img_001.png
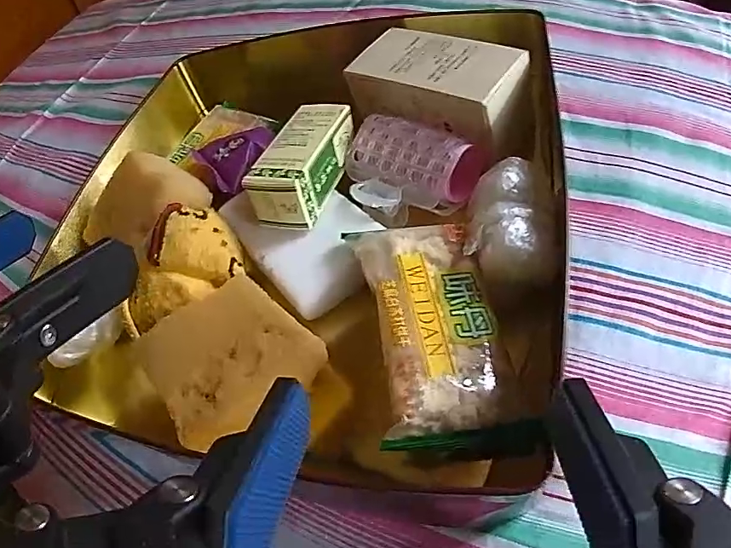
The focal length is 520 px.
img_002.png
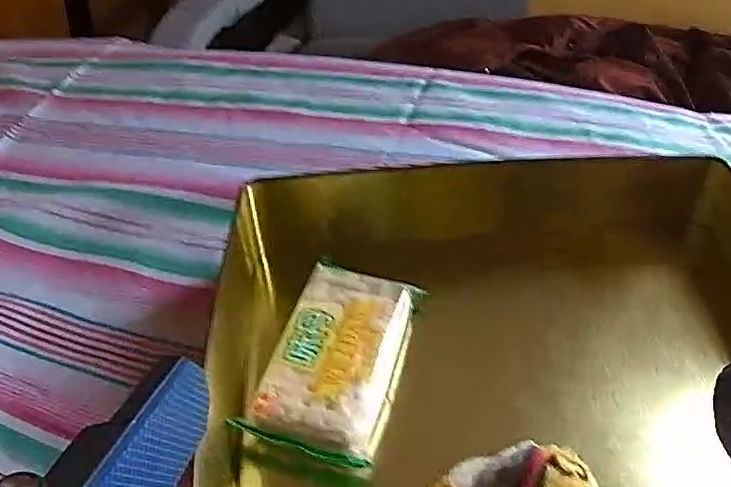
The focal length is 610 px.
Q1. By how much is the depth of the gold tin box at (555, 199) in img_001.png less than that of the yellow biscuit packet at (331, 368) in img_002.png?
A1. 1.3 in.

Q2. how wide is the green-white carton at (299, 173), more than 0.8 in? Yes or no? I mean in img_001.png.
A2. Yes.

